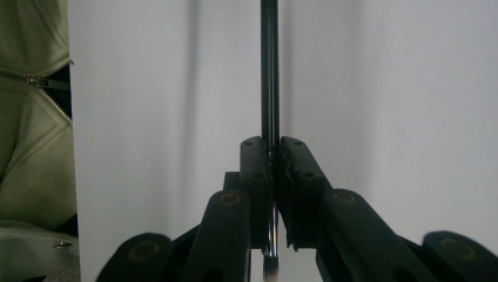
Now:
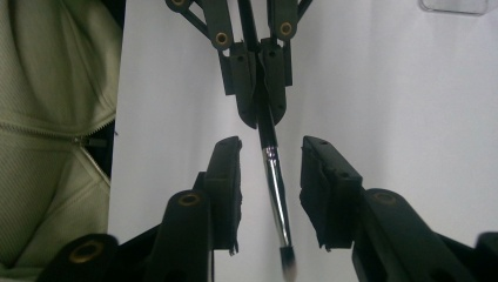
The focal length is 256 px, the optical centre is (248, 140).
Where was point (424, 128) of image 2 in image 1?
[403, 47]
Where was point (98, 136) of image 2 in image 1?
[57, 78]
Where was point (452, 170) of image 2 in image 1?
[430, 91]
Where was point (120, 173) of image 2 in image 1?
[81, 106]
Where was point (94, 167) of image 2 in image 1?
[58, 111]
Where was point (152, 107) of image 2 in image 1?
[108, 32]
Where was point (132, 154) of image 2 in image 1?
[91, 85]
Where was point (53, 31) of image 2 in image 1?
out of view
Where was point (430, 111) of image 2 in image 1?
[409, 28]
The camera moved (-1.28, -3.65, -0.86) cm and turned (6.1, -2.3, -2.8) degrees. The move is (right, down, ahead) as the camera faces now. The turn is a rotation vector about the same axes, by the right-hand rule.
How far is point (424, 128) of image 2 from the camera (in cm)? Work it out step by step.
Same point in image 1: (403, 47)
Lens distortion: small
Corrected for the turn = (403, 47) rotated by (-6.1, 2.3, 2.8) degrees = (416, 83)
Disparity in y = 83 - 128 = -45 px
Pixels from centre = 83 - 140 = -57 px
Depth = (focal length * move down - pixels from centre * move ahead) / disparity = (256 * (-3.65) - (-57) * (-0.86)) / (-45) = (-934.4 - 49.02) / (-45) = -983.42 / (-45) = 21.9 cm
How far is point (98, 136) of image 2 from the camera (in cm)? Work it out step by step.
Same point in image 1: (57, 78)
Lens distortion: small
Corrected for the turn = (57, 78) rotated by (-6.1, 2.3, 2.8) degrees = (79, 99)
Disparity in y = 99 - 136 = -37 px
Pixels from centre = 99 - 140 = -41 px
Depth = (focal length * move down - pixels from centre * move ahead) / disparity = (256 * (-3.65) - (-41) * (-0.86)) / (-37) = (-934.4 - 35.26) / (-37) = -969.66 / (-37) = 26.2 cm
